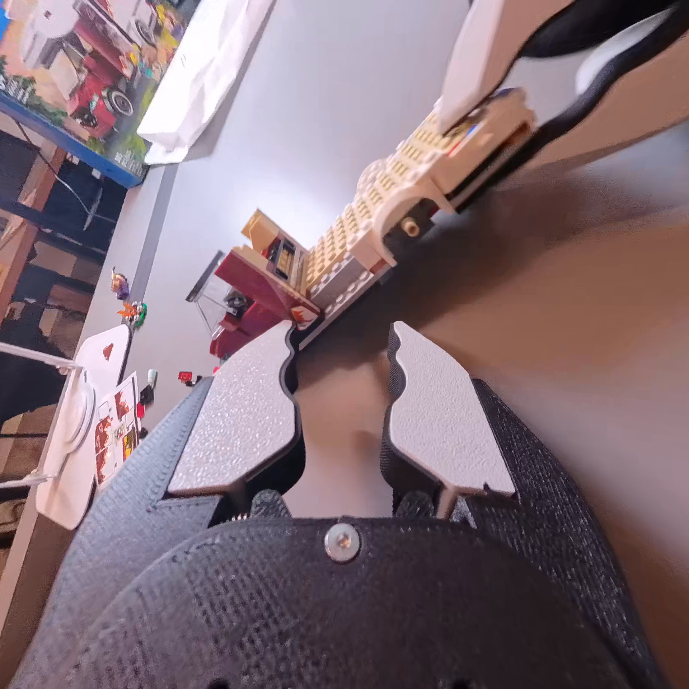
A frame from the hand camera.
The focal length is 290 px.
From the camera's point of view, is the table at (335, 93) more than 4 in away?
Options: No | Yes
Answer: Yes
Estimate the distance from the camera to the surface at (6, 254).
Options: 49 in | 27 in | 14 in | 91 in
Answer: 49 in
How distant is the table at (335, 93) from the surface at (6, 254)?
Options: 151 in | 70 in
Answer: 70 in
